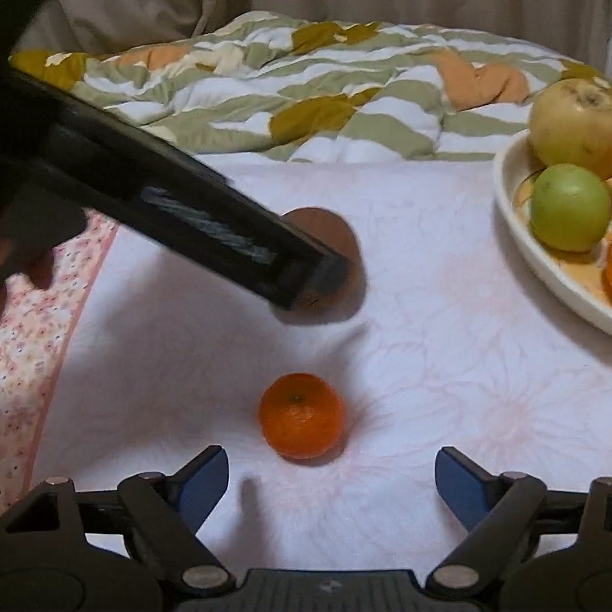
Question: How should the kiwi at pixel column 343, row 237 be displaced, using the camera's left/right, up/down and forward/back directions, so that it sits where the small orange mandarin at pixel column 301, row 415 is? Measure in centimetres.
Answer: 1.8 centimeters to the left / 8.0 centimeters down / 3.9 centimeters back

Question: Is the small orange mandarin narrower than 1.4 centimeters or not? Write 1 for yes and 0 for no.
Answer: 0

